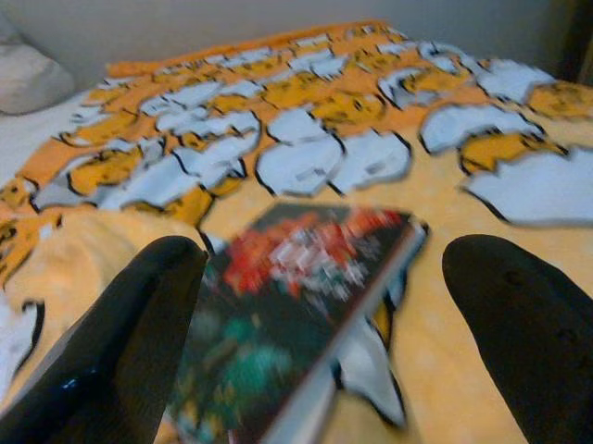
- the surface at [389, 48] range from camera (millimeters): 785
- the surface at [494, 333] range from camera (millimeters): 83
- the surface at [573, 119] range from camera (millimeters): 407
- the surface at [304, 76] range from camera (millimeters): 735
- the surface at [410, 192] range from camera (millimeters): 342
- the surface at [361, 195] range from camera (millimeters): 355
